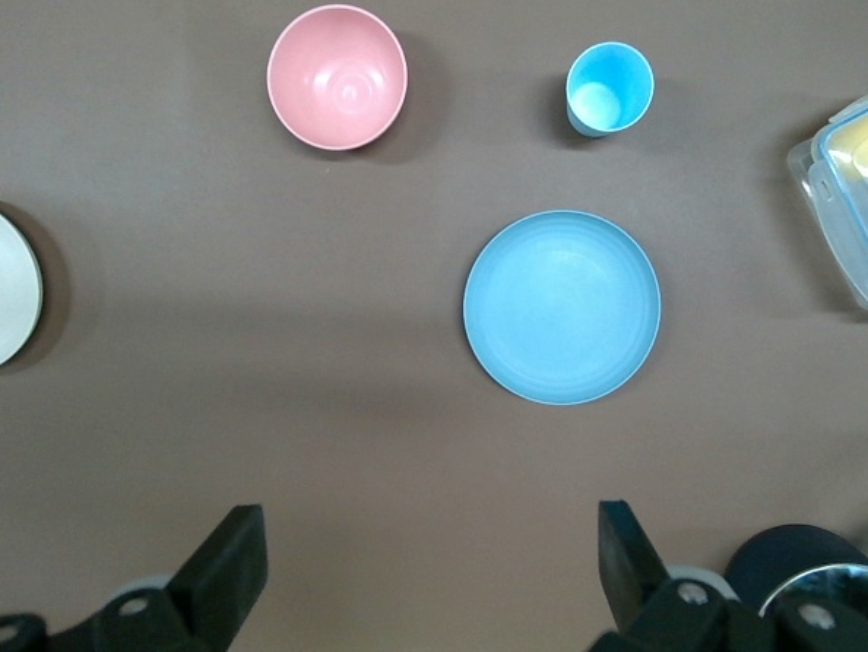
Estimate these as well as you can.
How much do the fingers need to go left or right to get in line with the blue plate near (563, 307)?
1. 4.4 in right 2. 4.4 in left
1
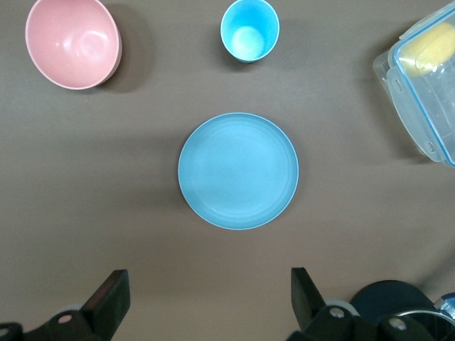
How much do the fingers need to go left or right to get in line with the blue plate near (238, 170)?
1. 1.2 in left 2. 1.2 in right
2
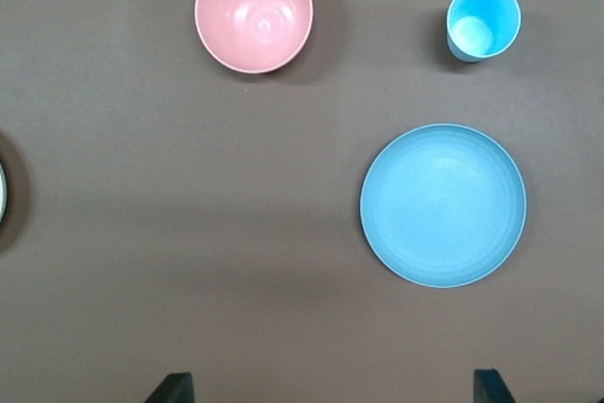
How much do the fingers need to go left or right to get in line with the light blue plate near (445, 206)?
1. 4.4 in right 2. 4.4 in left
1
